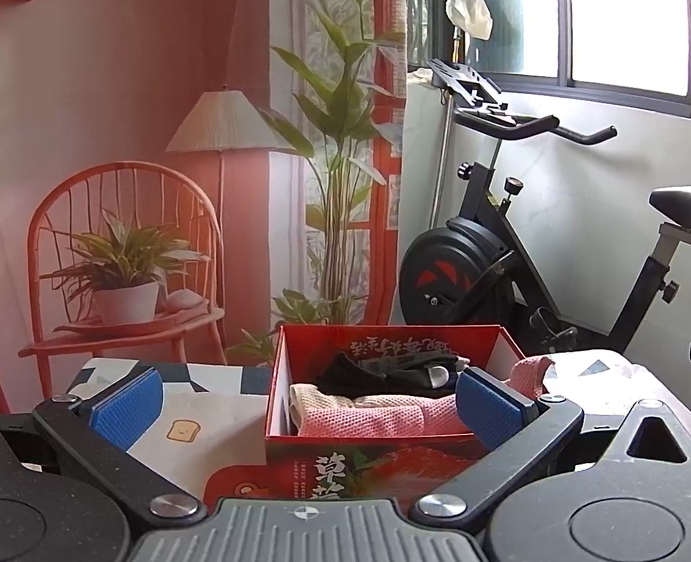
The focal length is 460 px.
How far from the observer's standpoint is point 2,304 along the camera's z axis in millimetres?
695

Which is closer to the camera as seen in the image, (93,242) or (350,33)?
(93,242)

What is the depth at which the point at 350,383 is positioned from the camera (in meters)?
0.507

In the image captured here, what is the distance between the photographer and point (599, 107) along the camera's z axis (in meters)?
1.164

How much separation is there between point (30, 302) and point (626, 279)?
5.071 feet

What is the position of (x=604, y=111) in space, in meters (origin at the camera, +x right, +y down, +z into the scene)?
(0.801, -0.504, 1.153)

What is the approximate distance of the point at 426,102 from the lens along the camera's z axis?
5.184ft

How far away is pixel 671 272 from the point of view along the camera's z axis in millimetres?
1057

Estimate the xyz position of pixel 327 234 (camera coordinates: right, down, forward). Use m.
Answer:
(-0.044, -0.114, 1.096)

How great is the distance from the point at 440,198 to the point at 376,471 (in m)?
1.448

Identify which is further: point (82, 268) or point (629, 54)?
point (629, 54)

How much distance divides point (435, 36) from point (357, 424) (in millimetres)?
1732

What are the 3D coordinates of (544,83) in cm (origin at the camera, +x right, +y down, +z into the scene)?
(73.8, -70.4, 142.1)

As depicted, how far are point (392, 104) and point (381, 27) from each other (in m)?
0.201

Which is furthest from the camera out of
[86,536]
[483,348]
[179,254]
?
[179,254]

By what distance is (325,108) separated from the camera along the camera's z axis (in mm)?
982

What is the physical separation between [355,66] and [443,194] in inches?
32.70

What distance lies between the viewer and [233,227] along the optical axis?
0.953 metres

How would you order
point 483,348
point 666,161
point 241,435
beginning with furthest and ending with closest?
point 666,161 > point 483,348 > point 241,435

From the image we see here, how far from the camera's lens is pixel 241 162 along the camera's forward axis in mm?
909

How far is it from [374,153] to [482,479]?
3.577ft

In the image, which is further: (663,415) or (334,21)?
(334,21)

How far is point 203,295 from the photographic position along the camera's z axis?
965 mm
